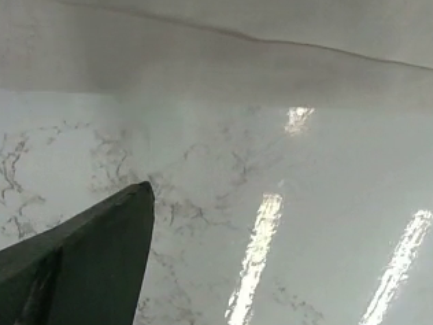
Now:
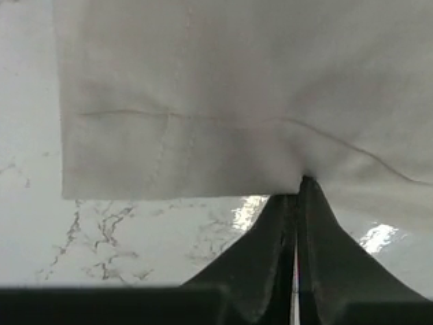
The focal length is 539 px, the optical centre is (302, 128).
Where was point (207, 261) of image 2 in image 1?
[109, 192]
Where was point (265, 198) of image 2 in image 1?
[137, 103]
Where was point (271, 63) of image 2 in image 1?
out of view
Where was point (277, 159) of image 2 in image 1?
[133, 55]
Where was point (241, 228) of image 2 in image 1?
[127, 143]
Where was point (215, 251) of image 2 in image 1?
[112, 178]
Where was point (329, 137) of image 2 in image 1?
[169, 23]
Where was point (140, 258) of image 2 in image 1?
[47, 202]
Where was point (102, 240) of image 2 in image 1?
[7, 187]
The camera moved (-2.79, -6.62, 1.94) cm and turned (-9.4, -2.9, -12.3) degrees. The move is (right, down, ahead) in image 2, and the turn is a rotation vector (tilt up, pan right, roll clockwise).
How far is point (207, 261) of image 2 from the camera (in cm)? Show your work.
In image 1: (109, 192)
Lens distortion: small
Without the rotation = (109, 192) rotated by (9.4, 2.9, 12.3) degrees = (139, 65)
Parallax in y = 65 - 261 = -196 px
Pixels from centre = 65 - 128 = -63 px
Depth = (focal length × move down - pixels from centre × move ahead) / parallax = (539 × (-6.62) - (-63) × 1.94) / (-196) = (-3568.18 - (-122.22)) / (-196) = -3445.96 / (-196) = 17.6 cm
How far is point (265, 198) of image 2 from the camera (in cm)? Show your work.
In image 1: (137, 103)
Lens distortion: small
Without the rotation = (137, 103) rotated by (9.4, 2.9, 12.3) degrees = (181, -18)
Parallax in y = -18 - 198 = -216 px
Pixels from centre = -18 - 128 = -146 px
Depth = (focal length × move down - pixels from centre × move ahead) / parallax = (539 × (-6.62) - (-146) × 1.94) / (-216) = (-3568.18 - (-283.24)) / (-216) = -3284.94 / (-216) = 15.2 cm
